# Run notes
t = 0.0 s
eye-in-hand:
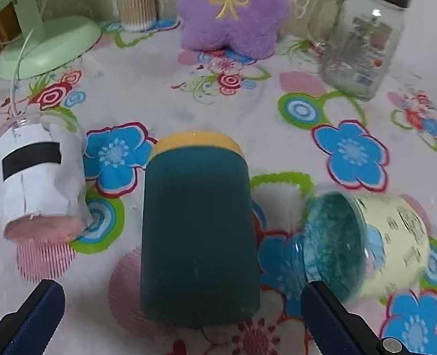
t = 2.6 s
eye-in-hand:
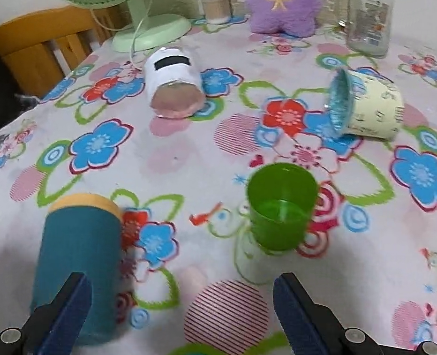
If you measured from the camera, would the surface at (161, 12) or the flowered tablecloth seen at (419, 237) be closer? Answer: The flowered tablecloth seen at (419, 237)
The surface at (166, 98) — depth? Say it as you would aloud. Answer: Thirty-one centimetres
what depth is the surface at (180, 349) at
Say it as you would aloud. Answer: Seventeen centimetres
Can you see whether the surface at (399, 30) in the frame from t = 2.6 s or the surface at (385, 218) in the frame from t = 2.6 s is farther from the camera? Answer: The surface at (399, 30) in the frame from t = 2.6 s
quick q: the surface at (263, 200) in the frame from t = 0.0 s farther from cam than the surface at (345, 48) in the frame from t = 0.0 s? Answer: No
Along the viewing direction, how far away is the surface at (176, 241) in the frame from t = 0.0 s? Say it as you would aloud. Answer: Fourteen centimetres
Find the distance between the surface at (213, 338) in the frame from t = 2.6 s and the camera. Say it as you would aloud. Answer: Eighteen centimetres
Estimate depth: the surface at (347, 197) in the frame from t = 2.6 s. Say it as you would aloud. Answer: Twenty-four centimetres
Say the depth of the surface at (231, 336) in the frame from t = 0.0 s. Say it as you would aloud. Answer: Sixteen centimetres
